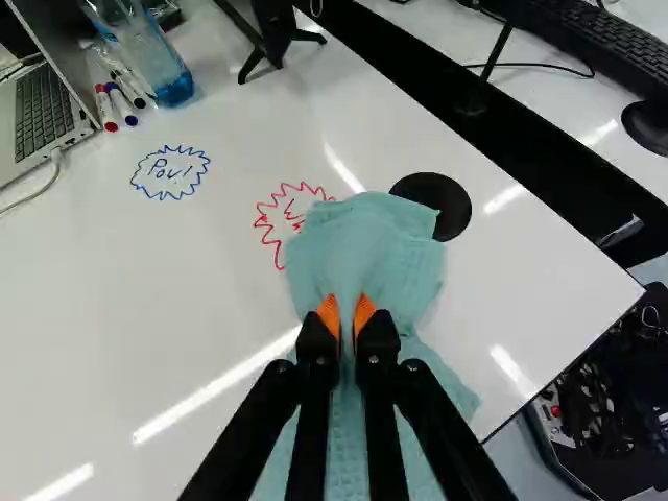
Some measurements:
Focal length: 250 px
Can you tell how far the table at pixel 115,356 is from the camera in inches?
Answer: 9.5 inches
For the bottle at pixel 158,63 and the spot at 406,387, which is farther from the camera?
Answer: The bottle at pixel 158,63
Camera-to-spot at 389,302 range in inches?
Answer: 7.9 inches
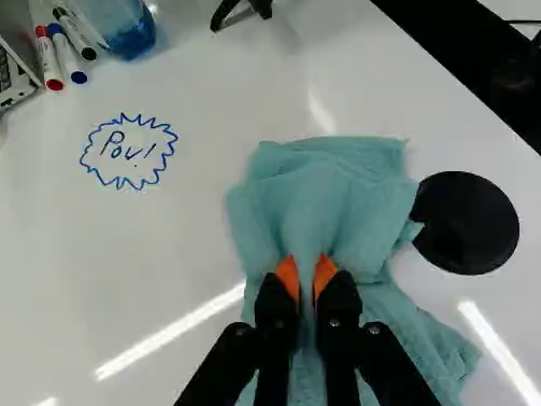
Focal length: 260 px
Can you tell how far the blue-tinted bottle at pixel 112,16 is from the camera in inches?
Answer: 12.0 inches
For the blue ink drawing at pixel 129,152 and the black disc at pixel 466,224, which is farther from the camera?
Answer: The blue ink drawing
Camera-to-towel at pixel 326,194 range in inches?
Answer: 8.0 inches
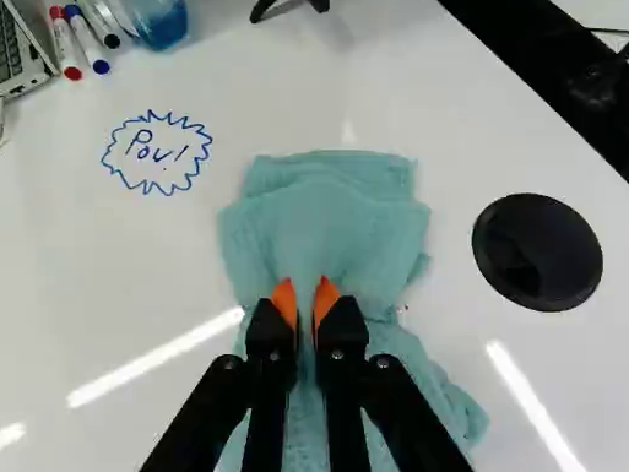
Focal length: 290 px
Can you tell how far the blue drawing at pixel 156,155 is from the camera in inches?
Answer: 10.7 inches
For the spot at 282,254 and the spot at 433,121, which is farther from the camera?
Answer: The spot at 433,121
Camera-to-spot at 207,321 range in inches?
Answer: 8.7 inches
